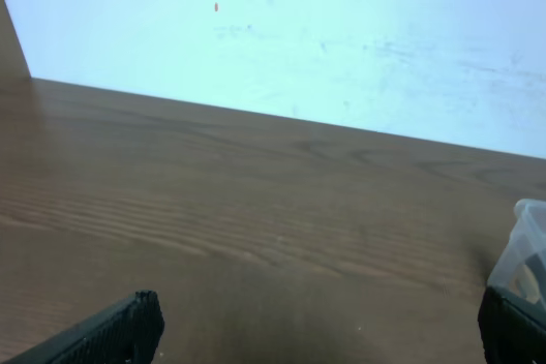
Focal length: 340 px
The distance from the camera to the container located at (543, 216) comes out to 0.31 m.
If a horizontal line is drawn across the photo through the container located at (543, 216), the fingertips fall below it.
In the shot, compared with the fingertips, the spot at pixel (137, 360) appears lower.
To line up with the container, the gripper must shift right.
